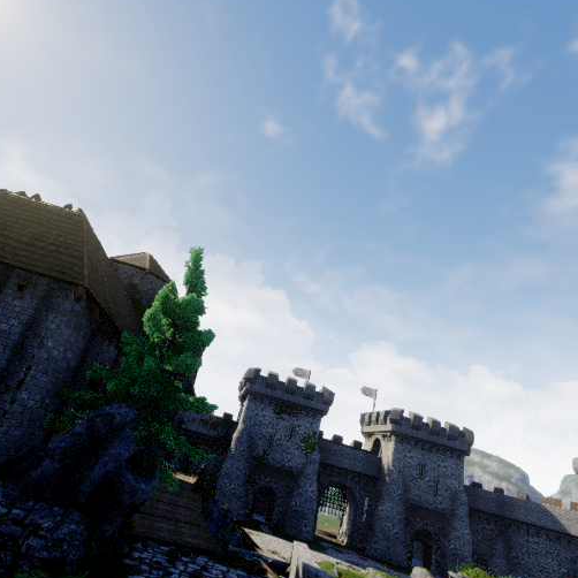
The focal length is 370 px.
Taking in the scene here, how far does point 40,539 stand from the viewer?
7639 millimetres

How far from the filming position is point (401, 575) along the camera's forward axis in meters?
36.6

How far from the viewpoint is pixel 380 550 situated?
42.5m

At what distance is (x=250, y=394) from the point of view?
46236 mm

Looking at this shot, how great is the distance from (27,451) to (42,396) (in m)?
1.52

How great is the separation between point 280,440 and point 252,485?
602 centimetres

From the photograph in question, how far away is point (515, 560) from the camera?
45860 mm

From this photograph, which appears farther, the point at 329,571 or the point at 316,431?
the point at 316,431

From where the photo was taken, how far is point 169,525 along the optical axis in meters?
11.7

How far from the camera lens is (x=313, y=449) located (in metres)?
45.8

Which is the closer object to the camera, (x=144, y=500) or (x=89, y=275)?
(x=144, y=500)

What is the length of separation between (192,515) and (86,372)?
7.42 metres

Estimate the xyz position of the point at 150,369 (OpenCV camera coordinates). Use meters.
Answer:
(-4.44, 2.58, 11.36)

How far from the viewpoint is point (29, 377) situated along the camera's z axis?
9.35 metres

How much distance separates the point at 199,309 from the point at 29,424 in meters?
6.33

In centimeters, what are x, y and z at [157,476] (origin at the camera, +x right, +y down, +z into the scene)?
(-370, 524, 988)

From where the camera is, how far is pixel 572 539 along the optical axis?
141 ft

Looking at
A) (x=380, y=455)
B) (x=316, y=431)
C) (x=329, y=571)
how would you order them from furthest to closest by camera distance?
(x=380, y=455)
(x=316, y=431)
(x=329, y=571)

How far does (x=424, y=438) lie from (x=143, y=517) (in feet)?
148

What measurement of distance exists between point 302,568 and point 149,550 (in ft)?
13.1

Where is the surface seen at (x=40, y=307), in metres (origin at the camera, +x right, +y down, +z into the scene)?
(-7.02, 0.56, 9.92)

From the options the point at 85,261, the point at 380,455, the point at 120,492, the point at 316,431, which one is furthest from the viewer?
the point at 380,455

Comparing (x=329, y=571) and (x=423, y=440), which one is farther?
(x=423, y=440)
